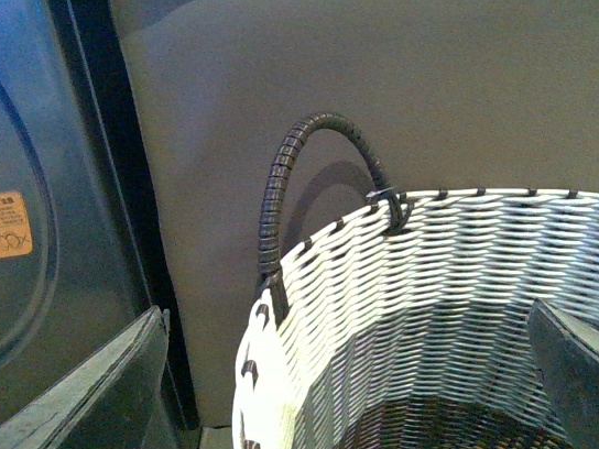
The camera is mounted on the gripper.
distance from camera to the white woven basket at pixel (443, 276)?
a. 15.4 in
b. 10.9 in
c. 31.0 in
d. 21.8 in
a
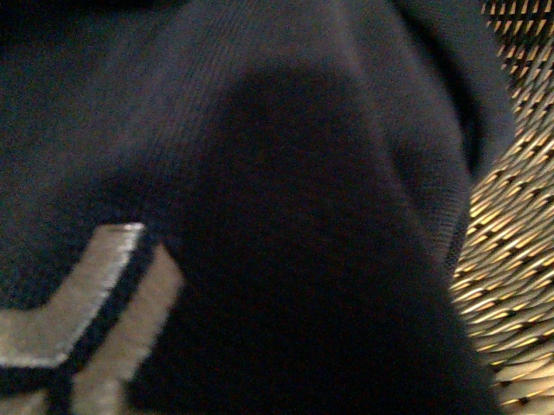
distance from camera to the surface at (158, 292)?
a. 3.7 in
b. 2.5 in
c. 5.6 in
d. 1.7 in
b
